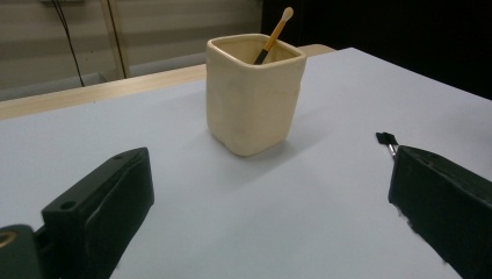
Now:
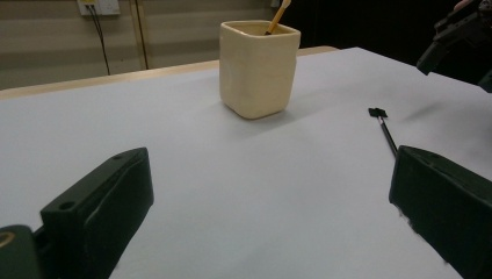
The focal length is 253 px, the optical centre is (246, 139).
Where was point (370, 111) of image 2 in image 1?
[378, 136]
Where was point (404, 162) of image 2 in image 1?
on the gripper
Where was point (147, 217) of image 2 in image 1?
out of view
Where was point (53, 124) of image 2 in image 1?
out of view
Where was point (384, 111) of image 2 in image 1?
[393, 135]
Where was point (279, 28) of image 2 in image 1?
[278, 45]
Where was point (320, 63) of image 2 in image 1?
[316, 69]
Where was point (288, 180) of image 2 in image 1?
[298, 251]
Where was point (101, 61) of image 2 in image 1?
[67, 53]
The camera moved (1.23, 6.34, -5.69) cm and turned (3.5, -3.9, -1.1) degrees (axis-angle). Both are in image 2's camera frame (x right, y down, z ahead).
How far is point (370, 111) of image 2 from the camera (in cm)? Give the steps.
Same point in image 1: (378, 136)
Lens distortion: small
Corrected for the turn = (378, 136) rotated by (-3.5, 3.9, 1.1) degrees = (401, 154)
Parallax in y = 154 - 111 = 43 px
Pixels from centre = 154 - 139 = 15 px
Depth = (focal length * move down - pixels from centre * move ahead) / parallax = (253 * 6.34 - 15 * (-5.69)) / 43 = (1604.02 - (-85.35)) / 43 = 1689.37 / 43 = 39.3 cm
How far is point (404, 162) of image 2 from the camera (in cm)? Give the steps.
Same point in image 1: it moves with the camera, so can't triangulate
Depth: about 8.1 cm
